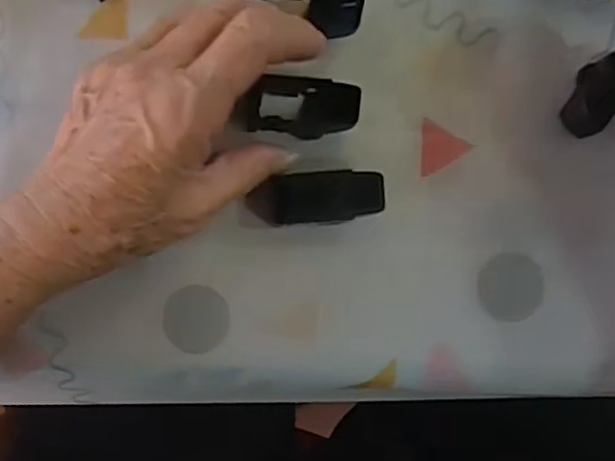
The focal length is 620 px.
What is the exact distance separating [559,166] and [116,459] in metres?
0.29

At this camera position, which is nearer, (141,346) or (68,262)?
(68,262)

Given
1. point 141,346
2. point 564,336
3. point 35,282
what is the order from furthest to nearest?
point 564,336
point 141,346
point 35,282

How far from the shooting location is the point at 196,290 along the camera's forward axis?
0.935 feet

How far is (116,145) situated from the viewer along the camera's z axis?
0.23 m

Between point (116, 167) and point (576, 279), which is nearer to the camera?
point (116, 167)

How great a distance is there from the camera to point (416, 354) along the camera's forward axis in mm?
303

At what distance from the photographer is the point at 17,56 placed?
287 mm

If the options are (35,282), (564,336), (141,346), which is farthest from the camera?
(564,336)

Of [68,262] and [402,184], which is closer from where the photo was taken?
[68,262]

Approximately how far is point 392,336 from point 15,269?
0.17 metres

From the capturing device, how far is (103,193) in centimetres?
23.1

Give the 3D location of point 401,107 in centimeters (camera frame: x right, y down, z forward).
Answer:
(4.1, -5.7, 31.4)

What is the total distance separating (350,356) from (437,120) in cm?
11.9

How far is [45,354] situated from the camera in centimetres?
27.5

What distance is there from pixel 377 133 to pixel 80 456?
270 millimetres

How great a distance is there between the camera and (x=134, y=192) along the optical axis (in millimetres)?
233

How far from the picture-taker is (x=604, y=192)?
0.32 meters

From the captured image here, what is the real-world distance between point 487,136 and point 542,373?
0.377 ft

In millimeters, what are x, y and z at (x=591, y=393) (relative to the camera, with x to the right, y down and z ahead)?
(130, 79, 319)

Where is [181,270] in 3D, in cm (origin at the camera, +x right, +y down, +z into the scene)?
(-6.0, 1.9, 28.4)

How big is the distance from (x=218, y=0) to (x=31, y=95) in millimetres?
105

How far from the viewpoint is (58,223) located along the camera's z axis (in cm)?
22.8
